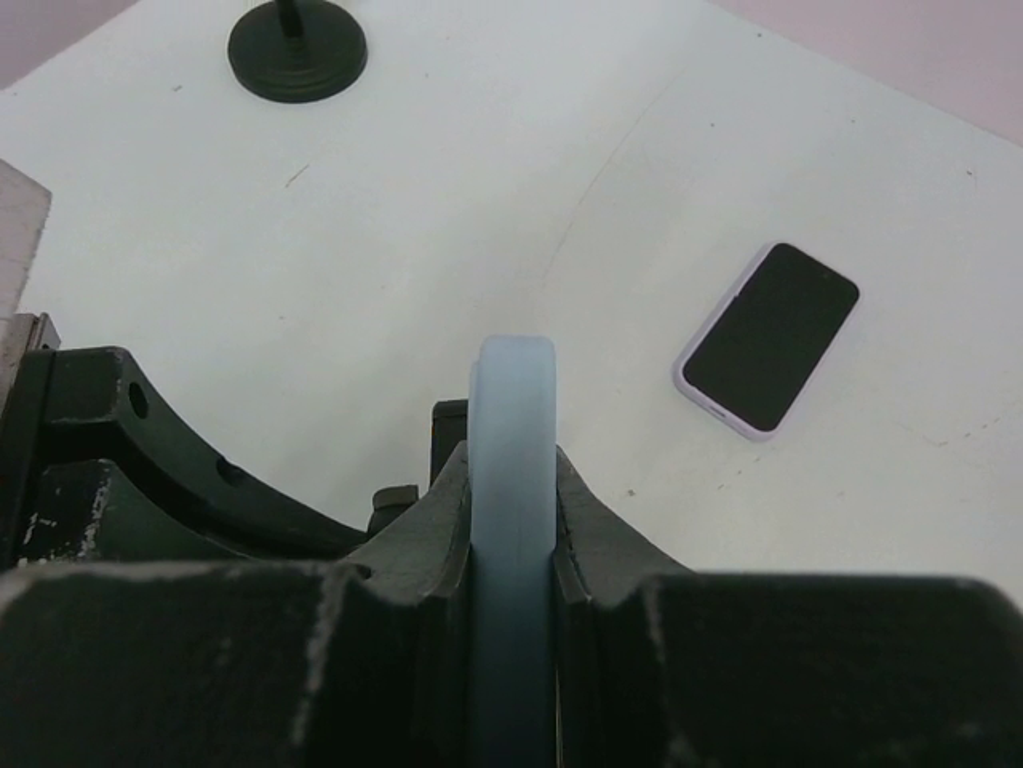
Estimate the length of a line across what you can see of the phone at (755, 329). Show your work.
Actual span: about 7.5 cm
Endpoints: (718, 305), (814, 369)
Span in pixels = sqrt((814 - 718)^2 + (369 - 305)^2) = 115 px
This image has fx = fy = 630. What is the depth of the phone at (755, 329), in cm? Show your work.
Distance from the camera = focal length * actual span / span in pixels = 630 * 7.5 / 115 = 41.1 cm
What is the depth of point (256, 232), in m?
0.45
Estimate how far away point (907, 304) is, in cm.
44.6
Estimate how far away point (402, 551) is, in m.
0.09
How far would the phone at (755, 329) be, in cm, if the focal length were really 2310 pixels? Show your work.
Distance from the camera = focal length * actual span / span in pixels = 2310 * 7.5 / 115 = 150.7 cm
